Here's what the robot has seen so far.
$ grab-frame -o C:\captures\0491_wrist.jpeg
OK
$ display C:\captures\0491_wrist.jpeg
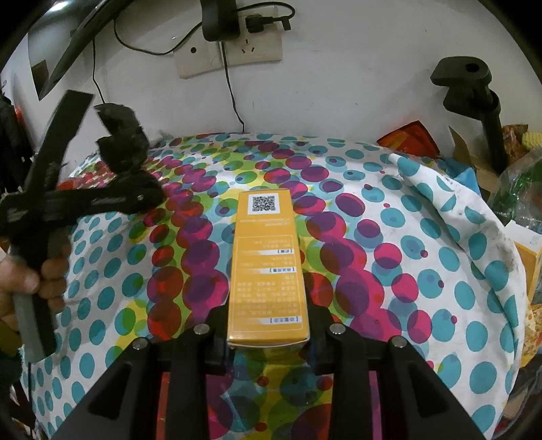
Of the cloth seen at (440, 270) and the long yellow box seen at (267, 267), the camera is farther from the cloth.
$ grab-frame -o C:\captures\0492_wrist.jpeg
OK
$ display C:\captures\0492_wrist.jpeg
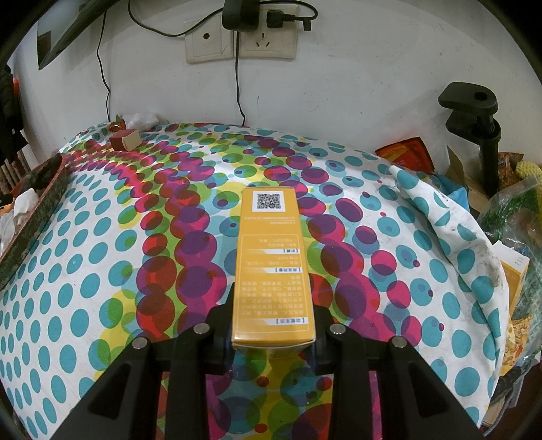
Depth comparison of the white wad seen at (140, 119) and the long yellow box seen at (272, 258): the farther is the white wad.
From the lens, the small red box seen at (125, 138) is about 249 mm away.
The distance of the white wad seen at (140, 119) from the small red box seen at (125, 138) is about 80 mm.
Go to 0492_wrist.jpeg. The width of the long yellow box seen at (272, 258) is 30 mm.
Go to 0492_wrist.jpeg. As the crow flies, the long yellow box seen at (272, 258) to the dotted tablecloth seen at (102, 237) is 177 mm.
